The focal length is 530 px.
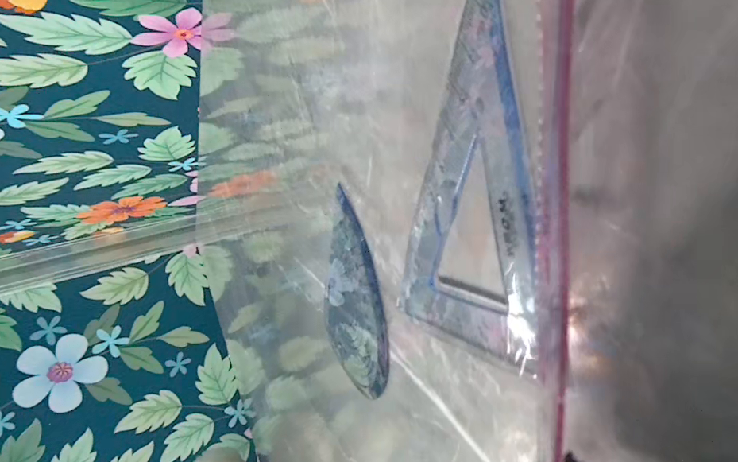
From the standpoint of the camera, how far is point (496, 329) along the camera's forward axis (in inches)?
5.18

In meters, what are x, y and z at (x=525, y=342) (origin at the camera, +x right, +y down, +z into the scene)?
(0.036, 0.024, 0.120)

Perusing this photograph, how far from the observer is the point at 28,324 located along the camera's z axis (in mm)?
866

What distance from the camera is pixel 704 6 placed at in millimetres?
59

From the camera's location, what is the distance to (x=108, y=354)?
0.88 meters

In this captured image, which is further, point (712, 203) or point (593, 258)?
point (593, 258)

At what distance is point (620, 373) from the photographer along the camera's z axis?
92 mm

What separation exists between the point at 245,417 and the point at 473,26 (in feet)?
2.78

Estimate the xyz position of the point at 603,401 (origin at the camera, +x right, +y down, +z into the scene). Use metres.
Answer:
(0.045, 0.032, 0.098)

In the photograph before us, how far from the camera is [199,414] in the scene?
88.2 centimetres

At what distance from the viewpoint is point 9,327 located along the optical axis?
2.825 ft

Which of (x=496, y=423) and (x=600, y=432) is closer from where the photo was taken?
(x=600, y=432)

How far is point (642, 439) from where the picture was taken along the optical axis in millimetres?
91

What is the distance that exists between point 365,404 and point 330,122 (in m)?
0.12

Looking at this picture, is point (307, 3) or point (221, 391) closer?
point (307, 3)

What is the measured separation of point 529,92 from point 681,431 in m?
0.06

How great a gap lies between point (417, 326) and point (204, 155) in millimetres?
426
